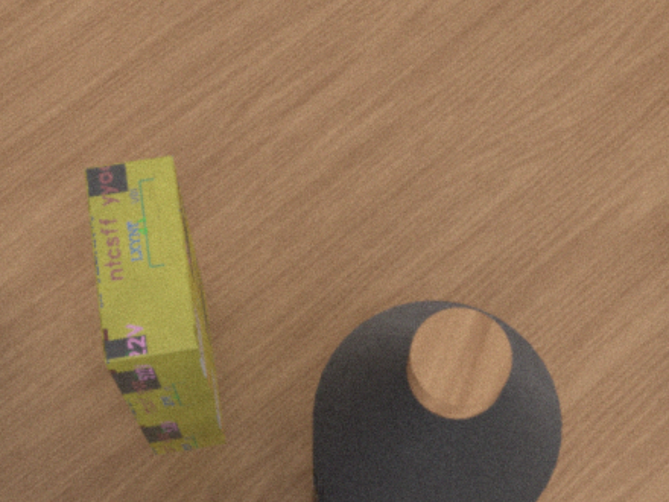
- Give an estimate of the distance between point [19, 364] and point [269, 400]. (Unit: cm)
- From point [19, 364] to point [269, 400] it is 13.8 cm.
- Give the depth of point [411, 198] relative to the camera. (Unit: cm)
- The distance from the camera to point [411, 198] is 73.7 cm.
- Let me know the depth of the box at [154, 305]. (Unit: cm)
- The box at [154, 305] appears at a camera distance of 52.4 cm.
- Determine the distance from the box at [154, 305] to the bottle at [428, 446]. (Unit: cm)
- From the box at [154, 305] to the bottle at [428, 446] it is 16.1 cm.
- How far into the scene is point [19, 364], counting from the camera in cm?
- Seen from the camera, point [19, 364] lies at a depth of 69.9 cm.
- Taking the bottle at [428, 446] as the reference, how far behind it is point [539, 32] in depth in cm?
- How much farther point [539, 32] is than the bottle at [428, 446] from the camera: 37.1 cm.
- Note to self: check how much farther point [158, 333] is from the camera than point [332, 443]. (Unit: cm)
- Taking point [332, 443] as the reference, point [158, 333] is farther away by 8.0 cm.
